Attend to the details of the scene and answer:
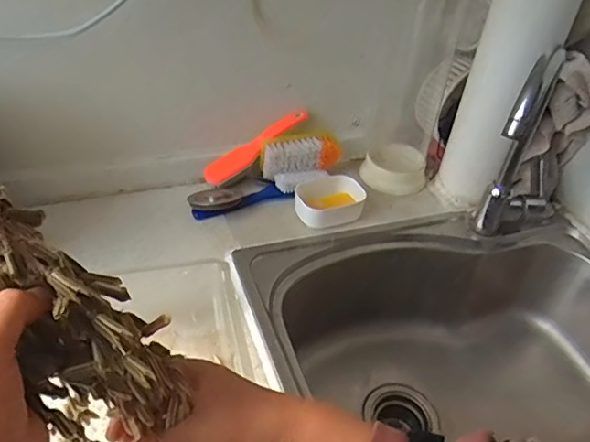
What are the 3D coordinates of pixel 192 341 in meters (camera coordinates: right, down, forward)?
(-0.119, 0.140, 0.607)

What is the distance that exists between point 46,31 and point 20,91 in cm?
8.7

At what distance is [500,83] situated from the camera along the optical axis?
29.75 inches

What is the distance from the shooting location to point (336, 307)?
2.631 ft

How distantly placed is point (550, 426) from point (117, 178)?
73.9 centimetres

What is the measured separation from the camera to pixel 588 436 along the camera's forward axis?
2.469ft

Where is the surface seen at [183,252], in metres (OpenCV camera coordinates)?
(-0.153, 0.043, 0.717)

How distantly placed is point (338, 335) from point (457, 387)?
19.7 centimetres

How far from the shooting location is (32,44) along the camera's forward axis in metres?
0.66

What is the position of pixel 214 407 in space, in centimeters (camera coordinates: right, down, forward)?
(-5.4, 12.6, 35.4)

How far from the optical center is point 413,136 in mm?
879

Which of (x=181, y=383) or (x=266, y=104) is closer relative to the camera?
(x=181, y=383)

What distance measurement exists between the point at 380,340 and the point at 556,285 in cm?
29.7

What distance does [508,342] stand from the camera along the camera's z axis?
83.9cm

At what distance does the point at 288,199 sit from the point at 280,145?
0.08m

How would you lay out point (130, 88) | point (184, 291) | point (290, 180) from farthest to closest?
point (290, 180) > point (130, 88) > point (184, 291)

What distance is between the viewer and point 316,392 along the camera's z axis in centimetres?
77.3

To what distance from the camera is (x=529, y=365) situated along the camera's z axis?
823mm

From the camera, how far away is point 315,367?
786mm

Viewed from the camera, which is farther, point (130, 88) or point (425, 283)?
point (425, 283)

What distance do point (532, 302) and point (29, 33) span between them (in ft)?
2.83

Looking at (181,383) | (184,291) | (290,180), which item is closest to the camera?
(181,383)

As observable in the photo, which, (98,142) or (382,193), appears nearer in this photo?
(98,142)
